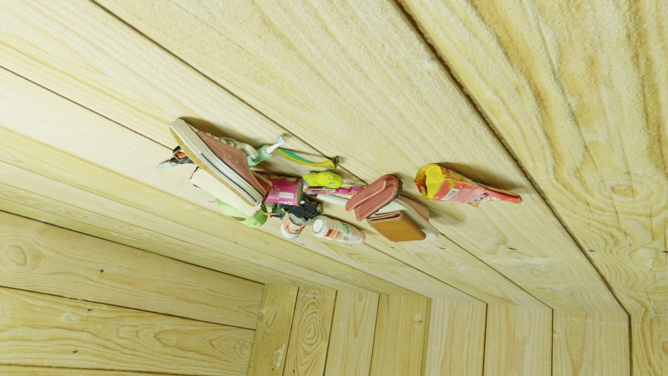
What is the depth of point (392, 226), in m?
1.188
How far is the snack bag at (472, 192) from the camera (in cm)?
99.5
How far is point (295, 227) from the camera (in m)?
1.444
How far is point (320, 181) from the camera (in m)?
1.091
